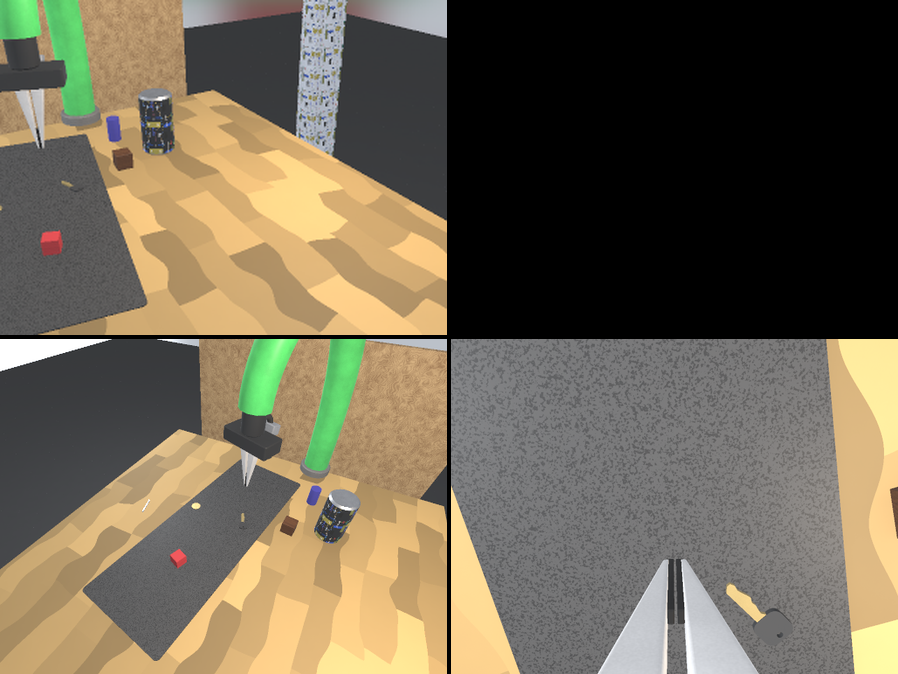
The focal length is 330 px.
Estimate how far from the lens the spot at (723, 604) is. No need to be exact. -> 0.21 metres or so.
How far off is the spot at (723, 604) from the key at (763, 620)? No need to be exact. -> That's roughly 0.03 metres.
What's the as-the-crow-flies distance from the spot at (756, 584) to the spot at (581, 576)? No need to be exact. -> About 0.11 metres.
